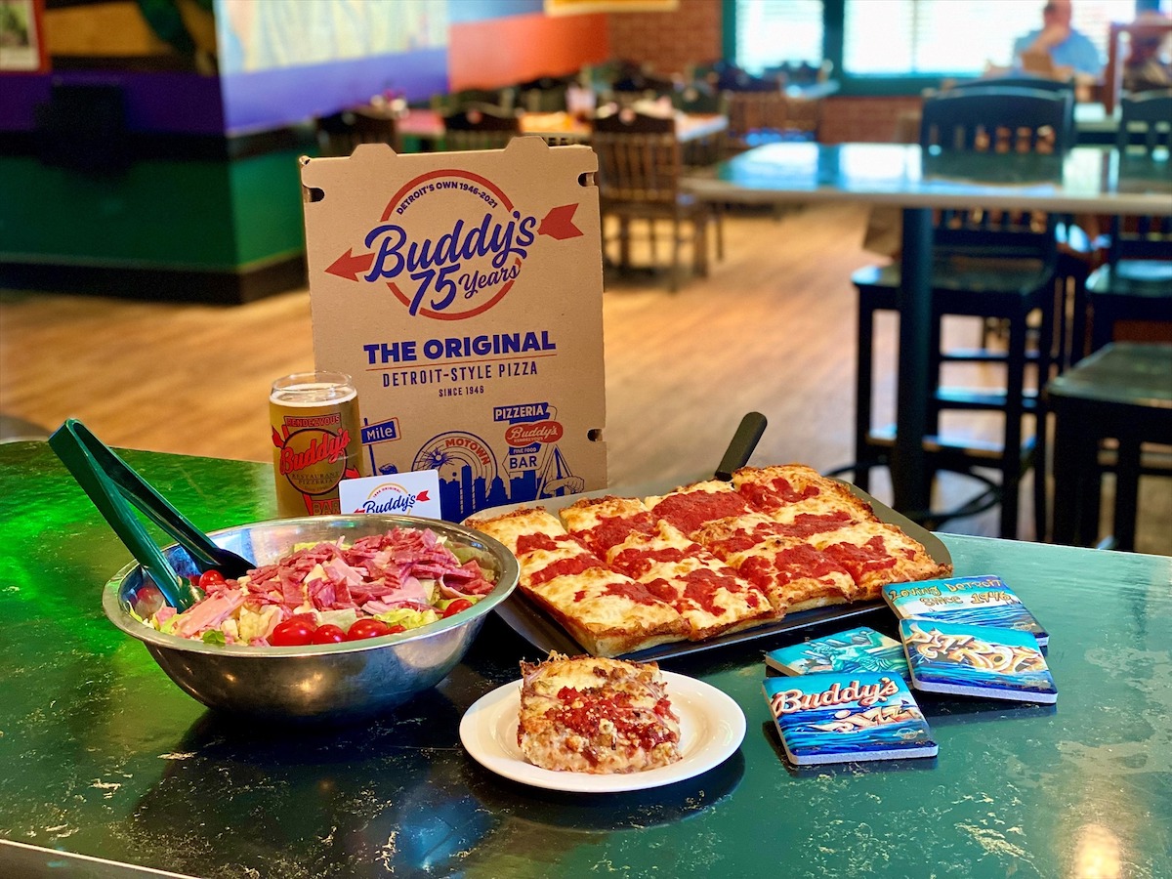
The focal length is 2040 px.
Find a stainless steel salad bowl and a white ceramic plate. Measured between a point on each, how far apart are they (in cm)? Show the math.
Stainless steel salad bowl: at (313, 664), depth ≈ 130.7 cm
White ceramic plate: at (687, 702), depth ≈ 136.9 cm
Offset across the image ≈ 24.4 cm
Depth offset = 136.9 - 130.7 = 6.2 cm
Distance = √(offset across the image² + depth offset²) = √(24.4² + 6.2²) = 25.2 cm
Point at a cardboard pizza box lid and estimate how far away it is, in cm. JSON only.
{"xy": [467, 313], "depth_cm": 172.4}
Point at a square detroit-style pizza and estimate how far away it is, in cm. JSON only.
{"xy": [705, 556], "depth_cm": 157.8}
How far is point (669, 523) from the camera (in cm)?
164.3
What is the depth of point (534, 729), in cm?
130.2
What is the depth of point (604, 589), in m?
1.502
